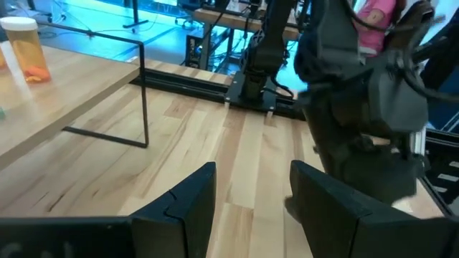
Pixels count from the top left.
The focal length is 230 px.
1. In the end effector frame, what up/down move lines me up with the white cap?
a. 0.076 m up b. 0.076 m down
a
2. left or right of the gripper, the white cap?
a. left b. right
a
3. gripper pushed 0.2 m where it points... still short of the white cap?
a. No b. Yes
a
